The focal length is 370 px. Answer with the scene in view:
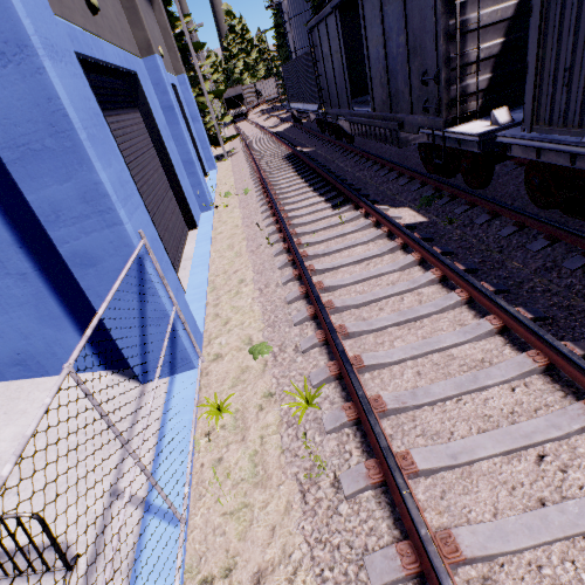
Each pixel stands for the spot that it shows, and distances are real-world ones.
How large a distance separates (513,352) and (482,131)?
190 inches

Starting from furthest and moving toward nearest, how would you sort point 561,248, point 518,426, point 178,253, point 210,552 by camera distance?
1. point 178,253
2. point 561,248
3. point 518,426
4. point 210,552

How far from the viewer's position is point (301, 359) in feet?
17.2

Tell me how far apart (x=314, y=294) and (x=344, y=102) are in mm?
11262

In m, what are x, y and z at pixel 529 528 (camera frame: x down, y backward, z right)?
(1.78, -2.73, 1.78)

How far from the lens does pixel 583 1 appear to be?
17.0ft

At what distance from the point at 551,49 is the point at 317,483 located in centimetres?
668

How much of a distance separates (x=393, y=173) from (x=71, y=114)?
9911 millimetres

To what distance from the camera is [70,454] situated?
14.9ft

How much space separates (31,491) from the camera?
4061 mm

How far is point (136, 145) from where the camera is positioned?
31.5 feet

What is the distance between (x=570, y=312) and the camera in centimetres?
487

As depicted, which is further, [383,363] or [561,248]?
[561,248]

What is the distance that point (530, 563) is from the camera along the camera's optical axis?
2591 mm

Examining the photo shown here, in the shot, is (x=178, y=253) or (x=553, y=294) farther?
(x=178, y=253)

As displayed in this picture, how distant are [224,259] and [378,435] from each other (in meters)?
7.20

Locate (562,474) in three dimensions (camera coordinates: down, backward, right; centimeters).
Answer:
(153, -309, 225)

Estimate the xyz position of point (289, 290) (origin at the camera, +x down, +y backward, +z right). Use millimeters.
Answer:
(-9, -7122, -62)

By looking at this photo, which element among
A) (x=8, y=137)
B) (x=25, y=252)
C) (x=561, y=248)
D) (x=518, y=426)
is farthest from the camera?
(x=561, y=248)

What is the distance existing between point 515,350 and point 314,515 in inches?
118

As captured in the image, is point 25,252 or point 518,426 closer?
point 518,426

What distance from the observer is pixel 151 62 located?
1241 centimetres

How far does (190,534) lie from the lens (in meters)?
3.44
